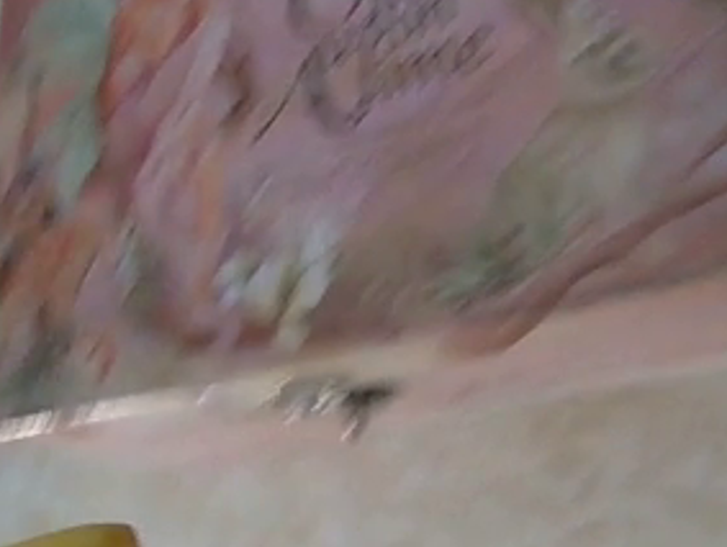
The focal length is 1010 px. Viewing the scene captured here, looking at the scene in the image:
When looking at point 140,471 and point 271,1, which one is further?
point 140,471

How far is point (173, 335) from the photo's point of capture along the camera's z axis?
0.28m

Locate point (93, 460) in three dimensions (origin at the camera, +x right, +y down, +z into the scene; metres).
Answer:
(-0.096, 0.067, 0.394)

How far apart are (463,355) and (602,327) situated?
0.03 metres

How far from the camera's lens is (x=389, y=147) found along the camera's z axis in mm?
257

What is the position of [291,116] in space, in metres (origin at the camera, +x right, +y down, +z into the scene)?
(-0.019, -0.043, 0.278)

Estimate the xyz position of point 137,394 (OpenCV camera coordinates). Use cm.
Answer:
(-5.7, 3.1, 27.6)

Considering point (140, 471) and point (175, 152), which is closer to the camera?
point (175, 152)

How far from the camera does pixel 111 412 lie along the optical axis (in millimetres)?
280

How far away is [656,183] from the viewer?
0.21 meters

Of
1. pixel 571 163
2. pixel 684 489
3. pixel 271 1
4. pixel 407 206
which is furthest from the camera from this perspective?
pixel 271 1

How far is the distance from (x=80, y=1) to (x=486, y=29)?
6.11 inches

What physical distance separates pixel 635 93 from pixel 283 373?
0.353ft

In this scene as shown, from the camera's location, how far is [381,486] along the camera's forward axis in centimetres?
32.7

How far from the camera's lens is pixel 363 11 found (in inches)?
10.86

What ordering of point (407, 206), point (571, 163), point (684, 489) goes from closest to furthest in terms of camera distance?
1. point (571, 163)
2. point (407, 206)
3. point (684, 489)

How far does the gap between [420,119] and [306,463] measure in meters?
0.14

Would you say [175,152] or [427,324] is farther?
[175,152]

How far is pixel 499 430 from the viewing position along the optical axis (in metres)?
0.31

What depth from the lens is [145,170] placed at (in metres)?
0.30

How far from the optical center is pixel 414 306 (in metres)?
0.24

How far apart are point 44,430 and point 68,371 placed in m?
0.02

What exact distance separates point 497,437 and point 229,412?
0.08m
